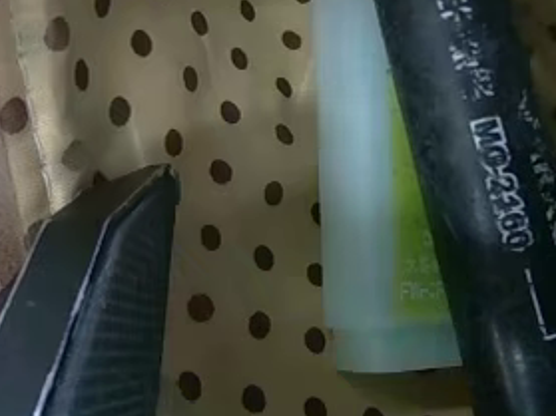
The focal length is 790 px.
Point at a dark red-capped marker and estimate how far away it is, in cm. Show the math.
Pixel: (457, 56)
Edges: (393, 77), (520, 45)
Span in the image = sqrt((520 - 393)**2 + (77 - 45)**2) = 131 px
True span ~ 1.9 cm
Distance = focal length * true span / span in the image = 790 * 1.9 / 131 = 11.5 cm
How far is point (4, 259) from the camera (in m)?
0.080
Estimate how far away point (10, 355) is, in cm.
6.4
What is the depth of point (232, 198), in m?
0.121
